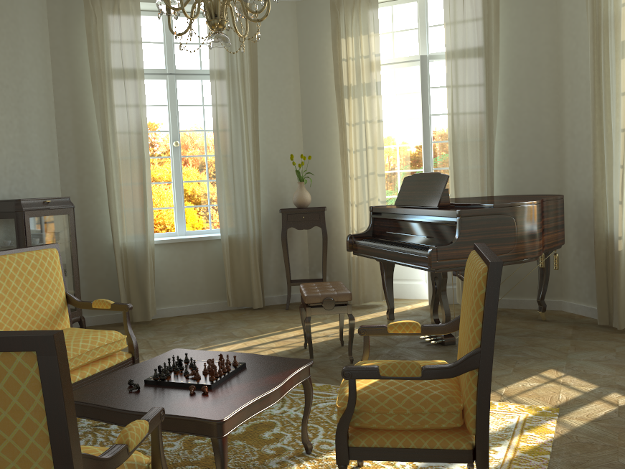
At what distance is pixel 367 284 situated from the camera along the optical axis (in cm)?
714

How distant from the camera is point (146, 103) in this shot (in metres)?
6.65

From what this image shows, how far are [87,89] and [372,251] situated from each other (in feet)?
11.5

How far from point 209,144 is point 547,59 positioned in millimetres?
3738

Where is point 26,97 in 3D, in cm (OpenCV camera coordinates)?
(-280, -134, 618)

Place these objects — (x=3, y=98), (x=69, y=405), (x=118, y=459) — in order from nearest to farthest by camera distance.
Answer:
(x=69, y=405) → (x=118, y=459) → (x=3, y=98)

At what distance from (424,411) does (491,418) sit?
1.42 meters

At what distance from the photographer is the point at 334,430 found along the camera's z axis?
3.60 m

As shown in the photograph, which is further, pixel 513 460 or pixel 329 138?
pixel 329 138

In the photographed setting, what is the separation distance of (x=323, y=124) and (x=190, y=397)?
16.4ft

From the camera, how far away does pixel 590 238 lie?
19.7 ft

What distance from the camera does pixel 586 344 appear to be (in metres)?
5.15

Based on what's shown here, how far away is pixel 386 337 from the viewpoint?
5655 millimetres

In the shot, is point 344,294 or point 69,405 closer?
point 69,405

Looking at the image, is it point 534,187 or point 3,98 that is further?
point 534,187

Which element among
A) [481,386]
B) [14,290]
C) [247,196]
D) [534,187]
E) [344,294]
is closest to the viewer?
[481,386]

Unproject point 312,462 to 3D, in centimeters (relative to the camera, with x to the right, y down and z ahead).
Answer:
(0, 114, 321)

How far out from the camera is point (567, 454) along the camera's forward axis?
3.18 m

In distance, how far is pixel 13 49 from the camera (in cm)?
606

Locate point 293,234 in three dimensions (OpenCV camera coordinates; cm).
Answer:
(-23, 0, 748)

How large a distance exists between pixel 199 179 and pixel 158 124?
765 millimetres

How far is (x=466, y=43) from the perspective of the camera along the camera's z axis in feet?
21.0

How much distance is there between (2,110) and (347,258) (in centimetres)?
380
